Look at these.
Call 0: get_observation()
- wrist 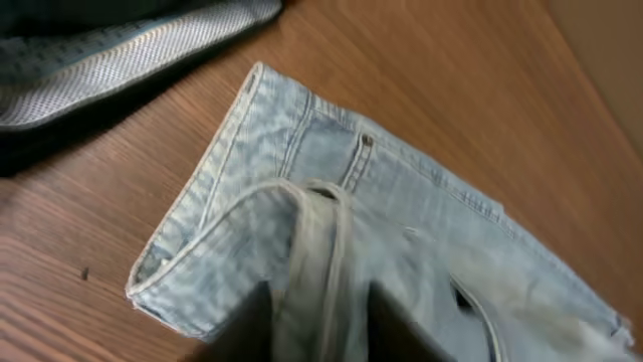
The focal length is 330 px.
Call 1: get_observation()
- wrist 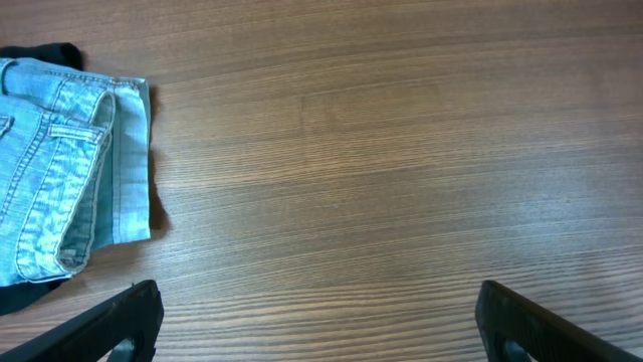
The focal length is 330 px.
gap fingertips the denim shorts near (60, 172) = 31.6 centimeters
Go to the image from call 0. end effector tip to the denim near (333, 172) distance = 14.5 centimeters
